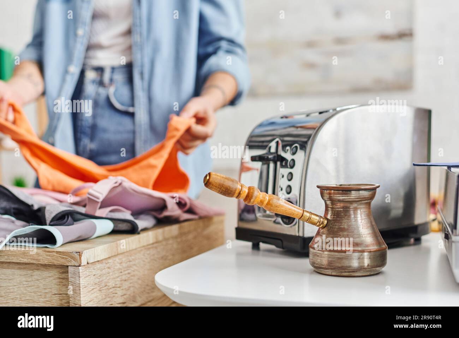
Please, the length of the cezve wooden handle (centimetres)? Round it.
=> Approximately 16 centimeters
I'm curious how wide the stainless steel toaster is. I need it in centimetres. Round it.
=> Approximately 27 centimeters
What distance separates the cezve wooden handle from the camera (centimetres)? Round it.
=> Approximately 82 centimeters
